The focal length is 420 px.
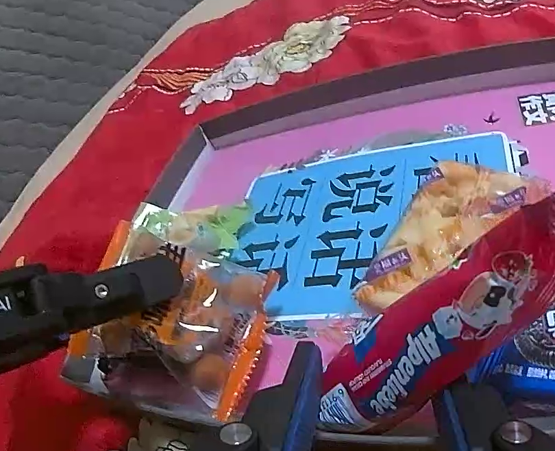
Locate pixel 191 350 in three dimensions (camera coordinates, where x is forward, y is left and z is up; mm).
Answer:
(162, 36, -49)

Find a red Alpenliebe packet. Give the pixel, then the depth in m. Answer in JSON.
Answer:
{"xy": [451, 314], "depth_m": 0.081}

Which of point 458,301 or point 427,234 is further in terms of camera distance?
point 427,234

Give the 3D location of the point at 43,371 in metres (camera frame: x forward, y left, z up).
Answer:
(0.261, 0.177, -0.100)

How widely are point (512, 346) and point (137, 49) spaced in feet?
3.15

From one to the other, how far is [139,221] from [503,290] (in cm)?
24.3

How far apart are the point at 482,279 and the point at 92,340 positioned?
16.4 cm

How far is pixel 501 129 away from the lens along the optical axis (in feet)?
0.68

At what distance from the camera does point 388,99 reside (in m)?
0.27

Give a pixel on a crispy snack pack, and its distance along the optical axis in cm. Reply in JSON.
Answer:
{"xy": [437, 225], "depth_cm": 15.0}

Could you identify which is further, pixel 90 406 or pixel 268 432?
pixel 90 406

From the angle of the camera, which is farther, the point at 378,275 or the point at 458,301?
the point at 378,275

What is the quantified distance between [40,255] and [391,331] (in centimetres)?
37.2

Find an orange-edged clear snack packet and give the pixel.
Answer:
(204, 321)

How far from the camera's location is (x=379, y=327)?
0.10 m

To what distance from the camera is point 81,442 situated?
20.4 cm

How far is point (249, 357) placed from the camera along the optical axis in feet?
0.55

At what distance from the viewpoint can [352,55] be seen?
34.2 cm

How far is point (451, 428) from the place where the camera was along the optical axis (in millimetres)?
76

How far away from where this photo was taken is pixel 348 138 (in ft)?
0.89
